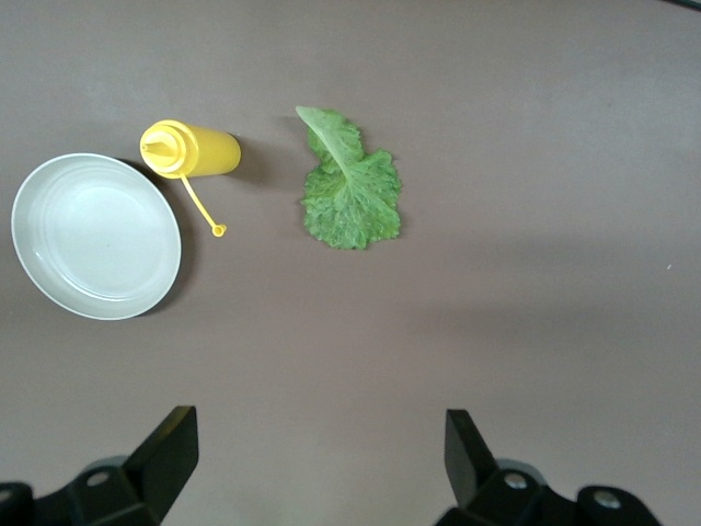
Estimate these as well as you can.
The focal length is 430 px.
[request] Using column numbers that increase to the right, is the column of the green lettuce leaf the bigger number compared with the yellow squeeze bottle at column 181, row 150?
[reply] yes
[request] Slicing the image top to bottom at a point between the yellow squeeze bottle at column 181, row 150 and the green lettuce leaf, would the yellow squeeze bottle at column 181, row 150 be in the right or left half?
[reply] left
